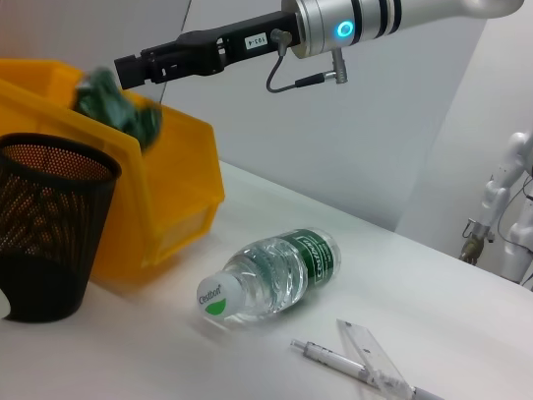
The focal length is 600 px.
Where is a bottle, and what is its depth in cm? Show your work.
Location: (267, 276)
Edge pixels: (251, 243), (284, 309)
Apparent size = sqrt((284 - 251)^2 + (309 - 243)^2) = 74 px
Actual size ≈ 5.8 cm
Distance = focal length * actual size / apparent size = 600 * 5.8 / 74 = 47.0 cm
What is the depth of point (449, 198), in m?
2.382
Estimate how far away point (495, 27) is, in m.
2.234
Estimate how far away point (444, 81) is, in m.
0.813
